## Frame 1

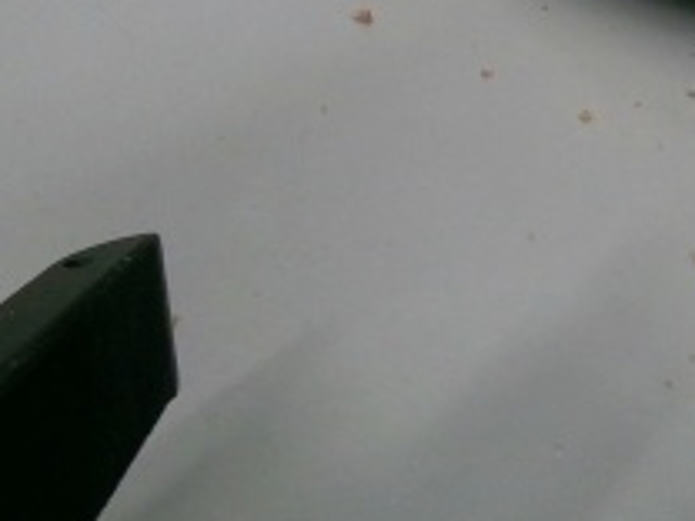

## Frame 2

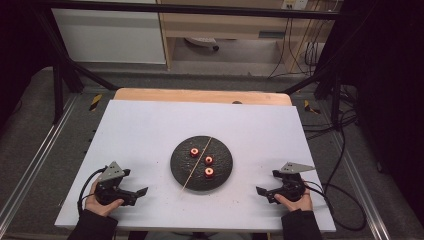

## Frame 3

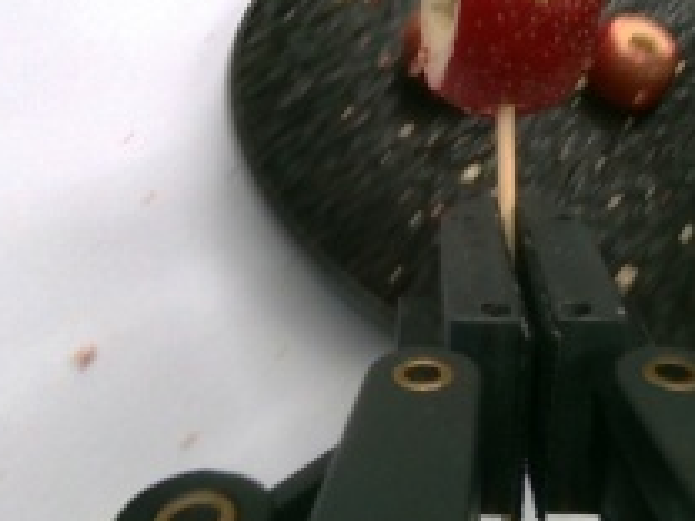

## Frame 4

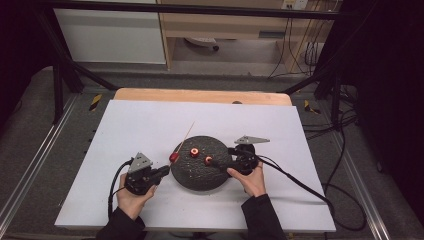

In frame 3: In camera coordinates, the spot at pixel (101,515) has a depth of 15.5 centimetres.
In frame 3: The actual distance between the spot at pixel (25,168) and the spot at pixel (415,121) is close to 10.8 centimetres.
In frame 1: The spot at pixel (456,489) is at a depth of 11.4 centimetres.
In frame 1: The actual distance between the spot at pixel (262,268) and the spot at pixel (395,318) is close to 2.6 centimetres.
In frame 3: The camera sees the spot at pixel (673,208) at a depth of 19.6 centimetres.
